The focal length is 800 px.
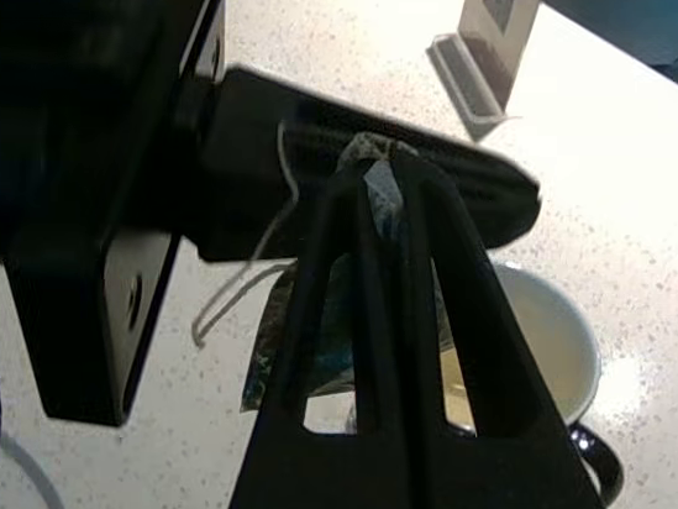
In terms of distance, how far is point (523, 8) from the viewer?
1.694ft

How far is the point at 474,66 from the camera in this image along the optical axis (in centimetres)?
62.0

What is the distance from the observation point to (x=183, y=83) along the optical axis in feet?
0.533

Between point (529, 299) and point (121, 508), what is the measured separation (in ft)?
0.722

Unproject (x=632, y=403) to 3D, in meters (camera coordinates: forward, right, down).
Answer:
(0.447, 0.162, 0.082)

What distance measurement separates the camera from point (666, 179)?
0.563 m

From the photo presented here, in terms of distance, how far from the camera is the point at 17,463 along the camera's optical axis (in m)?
0.398

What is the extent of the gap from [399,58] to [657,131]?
0.671ft

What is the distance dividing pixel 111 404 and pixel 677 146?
53.4 centimetres

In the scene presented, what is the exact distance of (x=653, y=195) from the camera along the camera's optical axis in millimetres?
552

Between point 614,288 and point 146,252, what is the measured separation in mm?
401

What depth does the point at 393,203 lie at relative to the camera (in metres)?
0.116

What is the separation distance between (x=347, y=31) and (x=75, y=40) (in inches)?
20.36

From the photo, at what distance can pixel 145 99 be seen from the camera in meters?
0.153

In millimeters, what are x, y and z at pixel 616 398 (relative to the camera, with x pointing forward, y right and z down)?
(449, 153, 80)

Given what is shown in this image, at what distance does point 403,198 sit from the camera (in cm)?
11.6

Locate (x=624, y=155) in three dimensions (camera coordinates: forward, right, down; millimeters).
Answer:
(576, 205, -72)

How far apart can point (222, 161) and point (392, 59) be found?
480 mm
